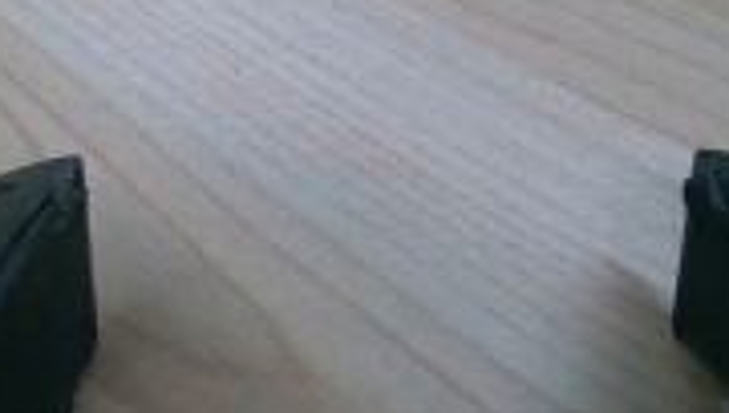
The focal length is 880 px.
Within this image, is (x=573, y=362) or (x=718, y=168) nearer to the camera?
(x=718, y=168)

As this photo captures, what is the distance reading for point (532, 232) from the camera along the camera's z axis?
0.376 feet

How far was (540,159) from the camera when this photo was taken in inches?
4.69

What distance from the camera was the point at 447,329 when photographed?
0.108 meters

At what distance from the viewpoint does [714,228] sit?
83 mm

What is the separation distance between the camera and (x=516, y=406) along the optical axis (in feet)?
0.344

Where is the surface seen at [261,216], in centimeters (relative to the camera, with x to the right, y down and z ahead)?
(-1.3, 0.1, 11.3)

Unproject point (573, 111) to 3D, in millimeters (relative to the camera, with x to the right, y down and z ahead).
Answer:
(29, -13, 122)

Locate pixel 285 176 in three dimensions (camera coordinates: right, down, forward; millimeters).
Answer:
(-11, -4, 116)

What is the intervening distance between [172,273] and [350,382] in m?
0.026

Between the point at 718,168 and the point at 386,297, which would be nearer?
the point at 718,168

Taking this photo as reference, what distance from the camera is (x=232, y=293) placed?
0.109 meters

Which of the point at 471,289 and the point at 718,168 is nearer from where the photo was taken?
the point at 718,168

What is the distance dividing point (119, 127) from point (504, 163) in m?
0.052

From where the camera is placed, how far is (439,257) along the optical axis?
0.369 ft

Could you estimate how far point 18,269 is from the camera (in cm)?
7.0

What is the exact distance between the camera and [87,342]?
0.335 ft

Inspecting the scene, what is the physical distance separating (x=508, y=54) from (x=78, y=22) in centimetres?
6.2

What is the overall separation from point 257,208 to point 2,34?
1.84 inches

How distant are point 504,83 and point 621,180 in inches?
0.81

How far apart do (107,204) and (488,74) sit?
55mm
